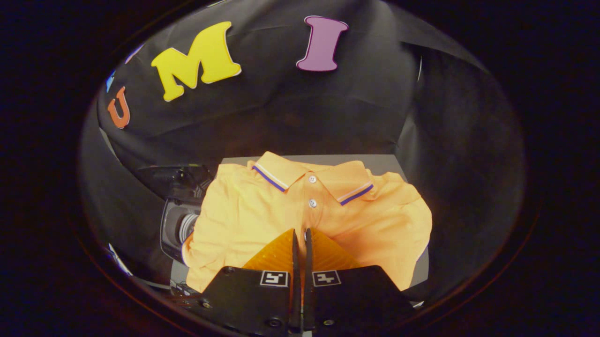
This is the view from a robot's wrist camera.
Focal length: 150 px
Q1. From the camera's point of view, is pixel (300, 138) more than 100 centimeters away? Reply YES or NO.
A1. NO

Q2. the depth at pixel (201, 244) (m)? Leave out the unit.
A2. 0.144

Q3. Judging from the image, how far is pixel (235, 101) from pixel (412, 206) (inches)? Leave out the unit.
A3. 24.4

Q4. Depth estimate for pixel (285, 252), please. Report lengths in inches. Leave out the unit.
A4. 3.8

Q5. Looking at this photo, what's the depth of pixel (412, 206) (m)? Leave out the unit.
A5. 0.176

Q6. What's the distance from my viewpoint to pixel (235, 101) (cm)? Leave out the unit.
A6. 46.4

